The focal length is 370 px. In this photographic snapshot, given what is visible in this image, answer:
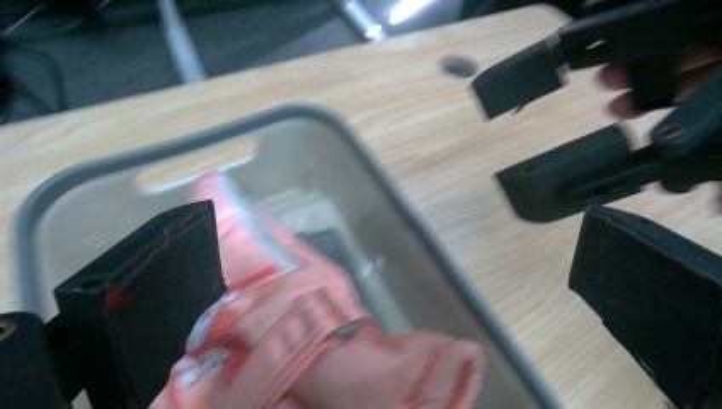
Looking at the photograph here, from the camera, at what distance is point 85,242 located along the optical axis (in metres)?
0.235

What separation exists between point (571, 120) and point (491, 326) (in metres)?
0.343

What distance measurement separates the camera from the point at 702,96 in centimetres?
11.0

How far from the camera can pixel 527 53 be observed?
0.590 ft

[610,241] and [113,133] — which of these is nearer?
[610,241]

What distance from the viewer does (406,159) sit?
36.7cm

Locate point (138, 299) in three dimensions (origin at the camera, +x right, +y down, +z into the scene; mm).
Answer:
(-38, 16, 62)

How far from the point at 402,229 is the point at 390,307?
0.249 feet

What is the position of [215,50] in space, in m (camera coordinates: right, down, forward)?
(-0.552, -0.586, 1.393)

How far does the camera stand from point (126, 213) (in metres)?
0.248

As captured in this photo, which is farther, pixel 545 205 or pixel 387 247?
pixel 387 247

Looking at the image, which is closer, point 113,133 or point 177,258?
point 177,258

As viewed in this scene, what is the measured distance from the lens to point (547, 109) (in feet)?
1.432

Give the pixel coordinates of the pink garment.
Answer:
(324, 339)

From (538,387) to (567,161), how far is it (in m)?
0.113

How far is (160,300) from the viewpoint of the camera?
0.224 ft

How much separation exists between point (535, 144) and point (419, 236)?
255 millimetres

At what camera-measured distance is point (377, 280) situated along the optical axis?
28.7 cm
